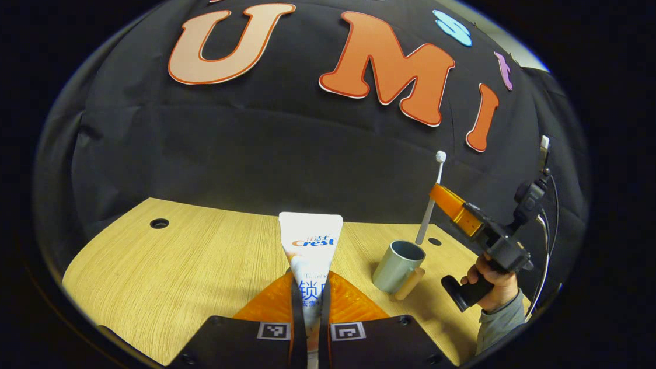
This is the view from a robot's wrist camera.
**Question:** Is the distance from the camera to the white toothpaste tube at (310, 242) smaller than the distance from the camera to the grey-blue cup at (398, 266)?
**Answer:** yes

**Question:** Looking at this photo, what's the depth of the wooden desk at (193, 264) (inches)? Leave out the unit.
**Answer:** 10.4

**Question:** If you measured straight from the wooden desk at (193, 264) to the grey-blue cup at (398, 266) with a ruler, what would you get (inches)? Leave out the unit.
**Answer:** 15.8

**Question:** How far away does the spot at (224, 177) sit from the point where this was shot (inches)? Leave out the unit.
**Answer:** 17.4

